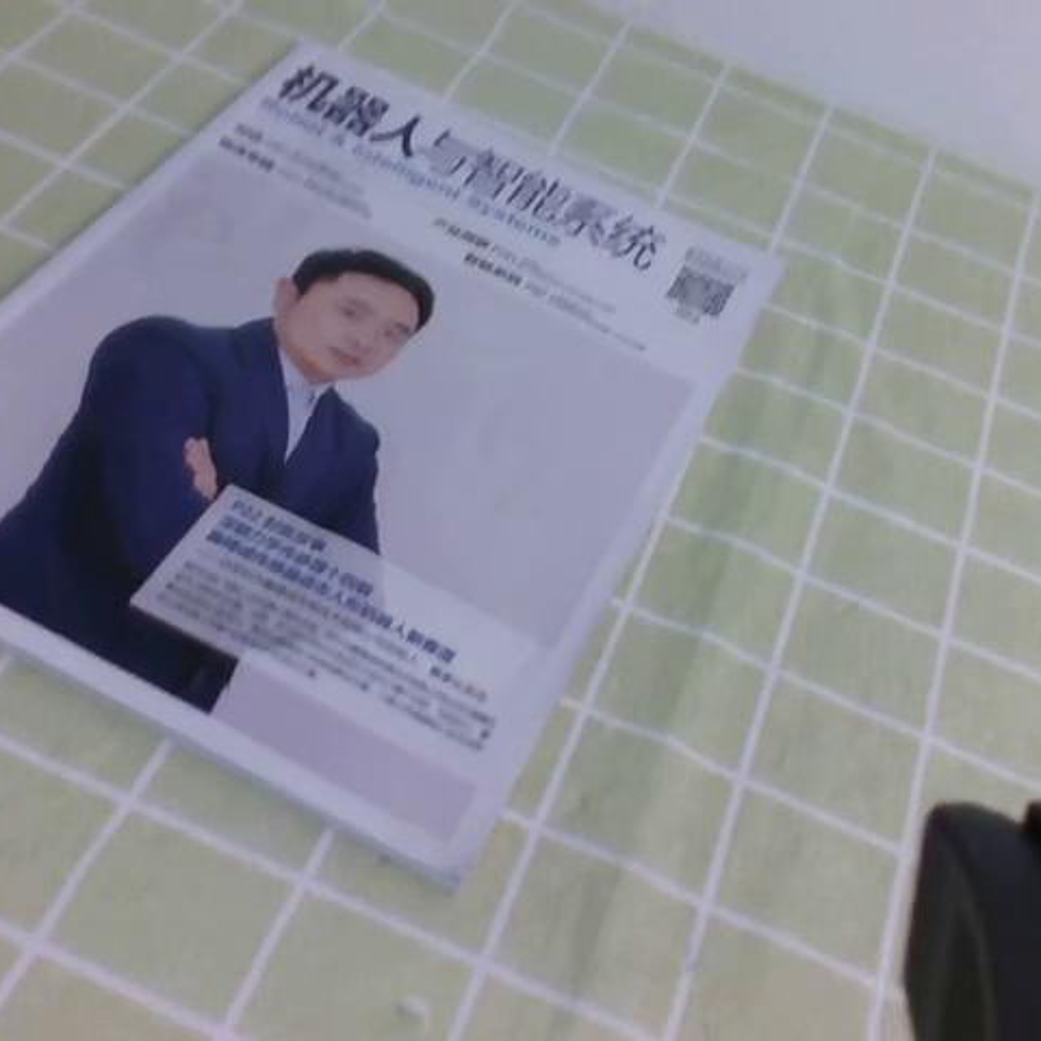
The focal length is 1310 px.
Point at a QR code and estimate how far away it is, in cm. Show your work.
Position in the image: (699, 293)
Opposite edges: (672, 282), (723, 307)
Size in the image = √((723 - 672)² + (307 - 282)²) = 57 px
Actual size ≈ 2.1 cm
Depth = focal length × actual size / size in the image = 1310 × 2.1 / 57 = 48.3 cm
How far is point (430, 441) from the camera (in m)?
0.424
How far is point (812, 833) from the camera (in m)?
0.370
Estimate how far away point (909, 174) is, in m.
0.576
